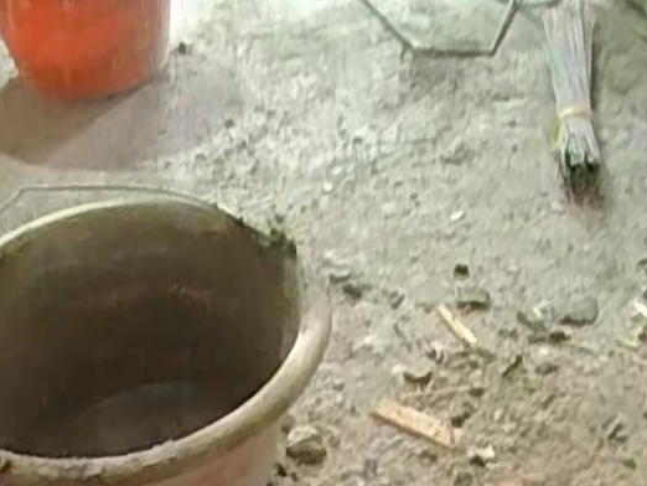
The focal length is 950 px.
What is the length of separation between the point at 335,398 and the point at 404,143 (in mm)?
383

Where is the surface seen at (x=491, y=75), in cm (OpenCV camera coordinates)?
(19.7, -19.7, 113.5)

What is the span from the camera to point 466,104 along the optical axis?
1071mm

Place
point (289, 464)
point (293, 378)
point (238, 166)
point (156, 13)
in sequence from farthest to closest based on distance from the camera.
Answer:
point (156, 13) > point (238, 166) > point (289, 464) > point (293, 378)

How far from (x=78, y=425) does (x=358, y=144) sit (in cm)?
47.8

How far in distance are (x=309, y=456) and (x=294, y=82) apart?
0.609 meters

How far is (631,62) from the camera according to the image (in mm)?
1146

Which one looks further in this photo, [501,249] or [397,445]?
[501,249]

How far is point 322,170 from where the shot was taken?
0.970m

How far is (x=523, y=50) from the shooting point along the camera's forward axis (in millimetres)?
1173

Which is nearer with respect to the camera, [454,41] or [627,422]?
[627,422]

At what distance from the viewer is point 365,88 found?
3.748ft

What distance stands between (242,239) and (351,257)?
0.210 meters

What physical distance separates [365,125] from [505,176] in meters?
0.179

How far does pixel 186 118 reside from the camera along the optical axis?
3.545 feet

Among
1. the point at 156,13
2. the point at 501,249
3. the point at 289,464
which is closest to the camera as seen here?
the point at 289,464

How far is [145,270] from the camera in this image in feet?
2.193

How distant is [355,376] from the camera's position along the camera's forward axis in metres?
0.728

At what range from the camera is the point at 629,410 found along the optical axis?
26.93 inches

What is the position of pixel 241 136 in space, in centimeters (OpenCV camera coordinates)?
(-9.0, -11.6, 103.8)

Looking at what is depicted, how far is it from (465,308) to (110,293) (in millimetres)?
292

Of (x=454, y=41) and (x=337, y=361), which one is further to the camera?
(x=454, y=41)

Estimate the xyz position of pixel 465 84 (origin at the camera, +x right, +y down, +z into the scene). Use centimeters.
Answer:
(16.4, -18.3, 111.6)
